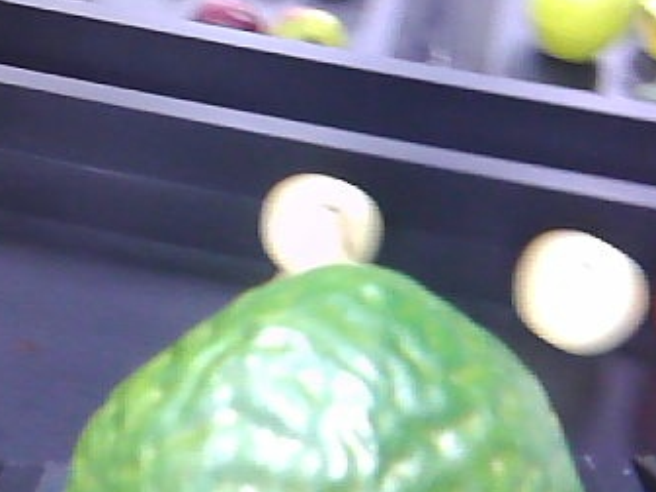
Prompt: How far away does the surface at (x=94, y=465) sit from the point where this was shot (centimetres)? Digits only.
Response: 10.1

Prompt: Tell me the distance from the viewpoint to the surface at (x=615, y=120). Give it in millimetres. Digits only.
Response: 847

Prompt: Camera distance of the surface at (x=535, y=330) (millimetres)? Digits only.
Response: 713

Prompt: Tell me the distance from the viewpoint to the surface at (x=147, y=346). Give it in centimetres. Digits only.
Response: 69.4

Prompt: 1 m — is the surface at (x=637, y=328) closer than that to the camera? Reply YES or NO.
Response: YES

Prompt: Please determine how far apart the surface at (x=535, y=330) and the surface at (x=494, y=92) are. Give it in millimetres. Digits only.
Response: 242

